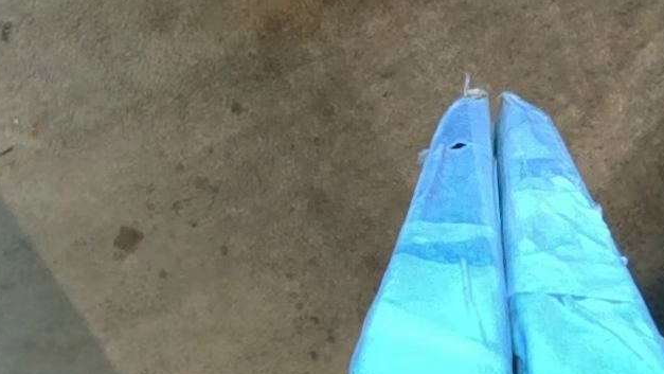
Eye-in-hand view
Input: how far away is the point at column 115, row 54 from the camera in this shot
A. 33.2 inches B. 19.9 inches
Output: B.
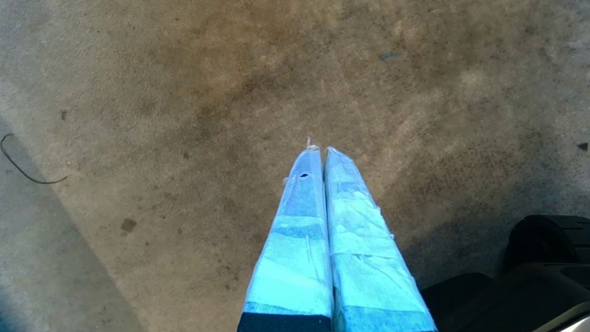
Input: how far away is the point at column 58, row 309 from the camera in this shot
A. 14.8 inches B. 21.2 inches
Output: B.
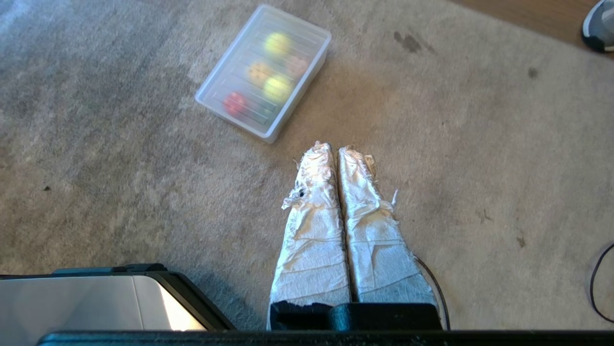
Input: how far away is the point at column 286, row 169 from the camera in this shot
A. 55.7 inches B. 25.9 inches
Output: B.
